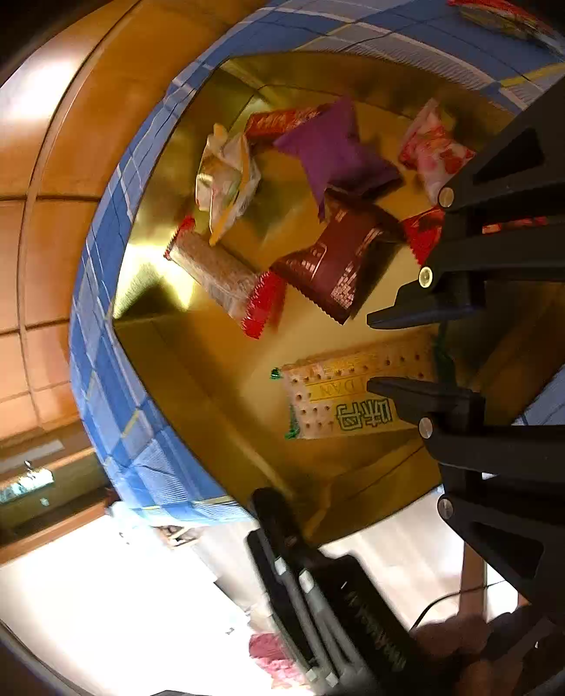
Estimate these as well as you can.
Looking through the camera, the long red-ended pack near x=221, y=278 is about 0.162 metres away.
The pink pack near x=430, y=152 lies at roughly 0.085 metres from the camera.
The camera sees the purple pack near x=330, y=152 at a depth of 0.110 metres.
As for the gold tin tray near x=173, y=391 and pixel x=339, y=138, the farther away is the gold tin tray near x=173, y=391.
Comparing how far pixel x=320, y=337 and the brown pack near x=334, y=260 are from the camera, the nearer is the brown pack near x=334, y=260.
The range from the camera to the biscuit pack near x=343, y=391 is 0.147 metres.
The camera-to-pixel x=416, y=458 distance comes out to 0.147 metres.
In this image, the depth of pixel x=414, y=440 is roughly 0.155 metres.
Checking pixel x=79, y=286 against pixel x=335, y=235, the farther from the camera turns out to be pixel x=79, y=286.
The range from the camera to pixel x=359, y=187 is 0.121 metres.
